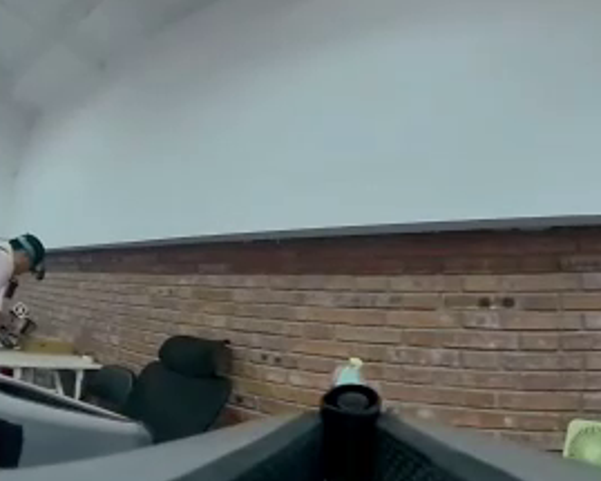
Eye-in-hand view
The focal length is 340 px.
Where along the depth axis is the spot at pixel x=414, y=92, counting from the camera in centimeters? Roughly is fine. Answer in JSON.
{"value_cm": 110}
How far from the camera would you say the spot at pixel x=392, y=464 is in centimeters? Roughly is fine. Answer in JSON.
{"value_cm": 9}
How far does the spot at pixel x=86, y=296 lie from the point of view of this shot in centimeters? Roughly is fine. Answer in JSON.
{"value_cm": 212}
